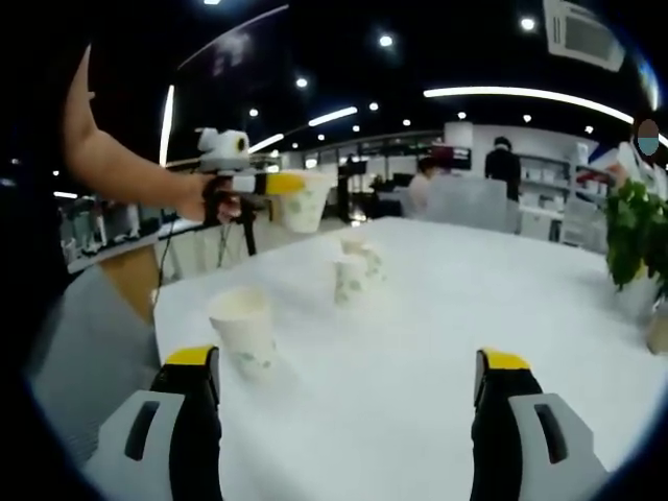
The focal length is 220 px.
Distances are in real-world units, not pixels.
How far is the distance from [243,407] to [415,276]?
16.88 inches

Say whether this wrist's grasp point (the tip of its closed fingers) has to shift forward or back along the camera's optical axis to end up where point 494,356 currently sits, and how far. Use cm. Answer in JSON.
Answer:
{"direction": "back", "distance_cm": 4.4}

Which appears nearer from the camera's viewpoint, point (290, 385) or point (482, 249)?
point (290, 385)

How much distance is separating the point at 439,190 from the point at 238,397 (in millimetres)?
1212

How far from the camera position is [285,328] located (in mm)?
323

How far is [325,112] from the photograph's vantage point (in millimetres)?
4161

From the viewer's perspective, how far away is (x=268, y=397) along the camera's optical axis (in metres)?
0.20

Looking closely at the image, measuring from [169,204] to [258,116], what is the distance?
4898 mm

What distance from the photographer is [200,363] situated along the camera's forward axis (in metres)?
0.07

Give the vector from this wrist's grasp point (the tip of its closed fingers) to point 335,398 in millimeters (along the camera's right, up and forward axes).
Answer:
(-20, -97, 71)

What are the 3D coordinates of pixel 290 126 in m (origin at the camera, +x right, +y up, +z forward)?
(-1.288, 3.078, 4.621)

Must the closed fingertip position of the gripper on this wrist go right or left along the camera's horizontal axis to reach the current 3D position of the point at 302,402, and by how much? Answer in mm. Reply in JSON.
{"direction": "left", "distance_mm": 55}

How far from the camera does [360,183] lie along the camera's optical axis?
16.126 feet

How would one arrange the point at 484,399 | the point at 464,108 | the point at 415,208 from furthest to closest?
the point at 464,108 → the point at 415,208 → the point at 484,399

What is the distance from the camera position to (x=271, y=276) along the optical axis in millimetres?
524

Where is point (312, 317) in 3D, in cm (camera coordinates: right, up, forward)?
(-5.1, -10.5, 35.0)

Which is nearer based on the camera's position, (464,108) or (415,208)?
(415,208)

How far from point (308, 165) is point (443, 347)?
219.94 inches

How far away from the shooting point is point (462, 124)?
385.2cm

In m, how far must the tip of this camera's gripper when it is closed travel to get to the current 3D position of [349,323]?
0.21

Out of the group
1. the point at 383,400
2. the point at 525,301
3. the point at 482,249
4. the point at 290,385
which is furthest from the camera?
the point at 482,249

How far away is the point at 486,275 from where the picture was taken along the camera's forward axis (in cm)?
45.9

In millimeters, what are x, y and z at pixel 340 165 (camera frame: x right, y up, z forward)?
(-75, 2161, 5114)

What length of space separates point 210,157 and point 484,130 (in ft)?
17.54

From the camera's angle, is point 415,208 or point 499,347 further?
point 415,208

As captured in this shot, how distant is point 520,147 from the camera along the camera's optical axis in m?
3.15

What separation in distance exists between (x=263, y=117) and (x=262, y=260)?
4.77 m
